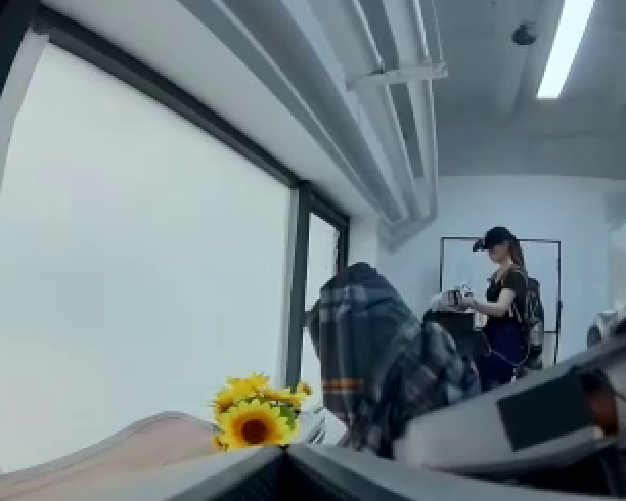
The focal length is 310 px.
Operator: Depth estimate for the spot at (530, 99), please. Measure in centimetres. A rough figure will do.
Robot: Somewhere near 291cm.
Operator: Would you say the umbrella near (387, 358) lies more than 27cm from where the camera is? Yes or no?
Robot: no
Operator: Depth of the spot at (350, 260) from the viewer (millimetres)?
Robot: Approximately 2694mm.
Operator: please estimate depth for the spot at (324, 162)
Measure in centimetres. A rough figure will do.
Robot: Estimated at 168cm.
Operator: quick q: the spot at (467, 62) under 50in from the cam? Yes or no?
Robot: no
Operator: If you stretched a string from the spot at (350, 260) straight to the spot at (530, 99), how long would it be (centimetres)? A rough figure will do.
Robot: My estimate is 268cm.
